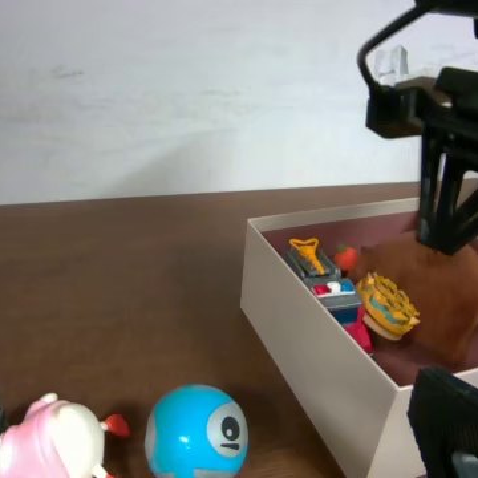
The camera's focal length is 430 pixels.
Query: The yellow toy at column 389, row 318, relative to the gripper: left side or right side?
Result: right
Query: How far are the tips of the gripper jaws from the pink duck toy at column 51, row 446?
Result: 17.3 centimetres
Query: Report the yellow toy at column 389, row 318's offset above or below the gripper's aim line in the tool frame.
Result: down by 11.8 centimetres
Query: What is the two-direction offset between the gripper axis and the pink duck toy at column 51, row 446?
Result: left by 8.3 centimetres / down by 12.6 centimetres
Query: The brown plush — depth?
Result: 32.8 centimetres
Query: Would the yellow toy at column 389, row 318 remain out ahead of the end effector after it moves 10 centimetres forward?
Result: yep
